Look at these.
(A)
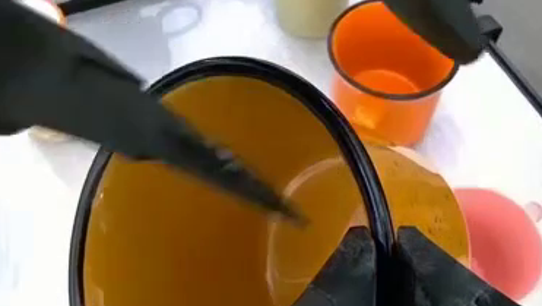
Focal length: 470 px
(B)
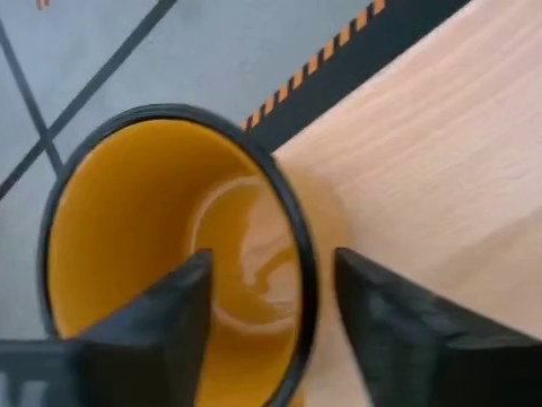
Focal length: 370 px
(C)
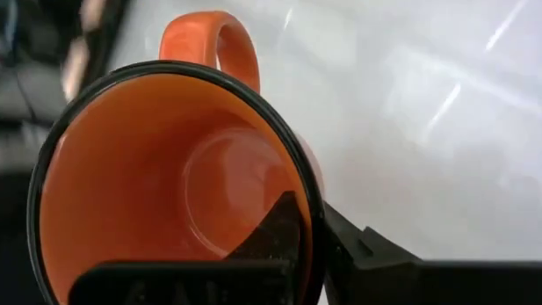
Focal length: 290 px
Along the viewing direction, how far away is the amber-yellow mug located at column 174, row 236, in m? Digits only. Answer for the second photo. 0.180
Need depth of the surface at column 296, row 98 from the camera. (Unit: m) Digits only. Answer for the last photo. 0.301
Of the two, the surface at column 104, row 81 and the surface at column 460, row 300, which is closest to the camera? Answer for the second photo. surface at column 460, row 300
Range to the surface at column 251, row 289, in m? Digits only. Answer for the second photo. 0.191
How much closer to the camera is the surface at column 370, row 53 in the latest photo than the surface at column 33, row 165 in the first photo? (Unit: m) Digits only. 0.209
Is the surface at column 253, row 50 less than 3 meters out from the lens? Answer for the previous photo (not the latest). Yes
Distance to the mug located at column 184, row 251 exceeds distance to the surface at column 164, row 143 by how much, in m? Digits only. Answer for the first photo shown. 0.068
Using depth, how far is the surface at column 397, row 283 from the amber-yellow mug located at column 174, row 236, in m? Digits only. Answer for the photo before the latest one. 0.124
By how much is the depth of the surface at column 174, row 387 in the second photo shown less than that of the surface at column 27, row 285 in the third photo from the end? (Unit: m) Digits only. 0.339
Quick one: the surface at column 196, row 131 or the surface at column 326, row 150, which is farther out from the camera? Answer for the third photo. surface at column 326, row 150
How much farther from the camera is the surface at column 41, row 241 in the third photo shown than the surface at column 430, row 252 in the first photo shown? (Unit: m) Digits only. 0.020
